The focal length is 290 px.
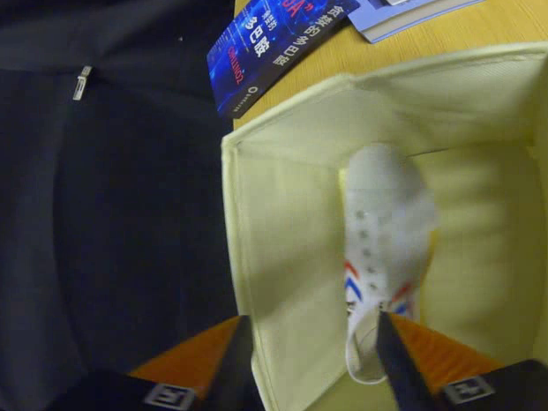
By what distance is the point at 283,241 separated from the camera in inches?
8.71

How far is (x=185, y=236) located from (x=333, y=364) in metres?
0.59

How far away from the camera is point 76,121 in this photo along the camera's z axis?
0.63 metres

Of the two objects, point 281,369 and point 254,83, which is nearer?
point 281,369

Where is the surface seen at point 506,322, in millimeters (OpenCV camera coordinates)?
(219, 133, 190)

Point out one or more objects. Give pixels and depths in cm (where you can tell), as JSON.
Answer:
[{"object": "dark blue book", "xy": [272, 33], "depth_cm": 31.9}, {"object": "dark booth cloth", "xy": [33, 213]}]

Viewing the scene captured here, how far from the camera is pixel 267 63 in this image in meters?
0.34

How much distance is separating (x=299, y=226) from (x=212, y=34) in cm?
80.8

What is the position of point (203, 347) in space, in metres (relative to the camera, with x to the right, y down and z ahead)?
(-0.034, 0.073, 0.115)

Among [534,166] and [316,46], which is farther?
[316,46]

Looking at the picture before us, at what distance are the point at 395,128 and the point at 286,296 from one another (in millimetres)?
165

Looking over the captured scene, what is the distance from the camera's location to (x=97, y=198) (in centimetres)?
64.9

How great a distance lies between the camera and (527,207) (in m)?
0.18

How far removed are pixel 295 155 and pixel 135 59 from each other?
813 mm

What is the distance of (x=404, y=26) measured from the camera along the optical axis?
0.25 meters

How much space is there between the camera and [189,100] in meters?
0.81

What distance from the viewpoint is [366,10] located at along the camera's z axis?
247 mm

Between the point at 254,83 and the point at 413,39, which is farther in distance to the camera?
the point at 254,83
